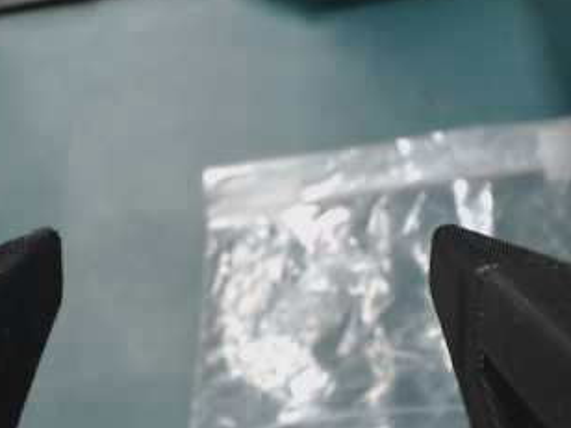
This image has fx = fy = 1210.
Which has the larger depth value, the spot at (x=495, y=102) or the spot at (x=303, y=347)? Reply in plain English. Answer: The spot at (x=495, y=102) is deeper.
Let me know whether the spot at (x=171, y=13) is farther from the camera than 0.3 m. Answer: yep
how far past the spot at (x=360, y=332) is the spot at (x=419, y=145), depth-wise
Reply in plain English. Answer: 0.090 m, approximately.
distance from camera to the spot at (x=143, y=315)? Reply in plain English. Answer: Close to 0.567 m.
Measure the straight-line distance from the spot at (x=419, y=145) to the spot at (x=303, y=347). Reply in plain English. Answer: Looks like 0.144 m.
The spot at (x=382, y=184) — depth? Reply in plain English. Answer: 0.602 m from the camera.
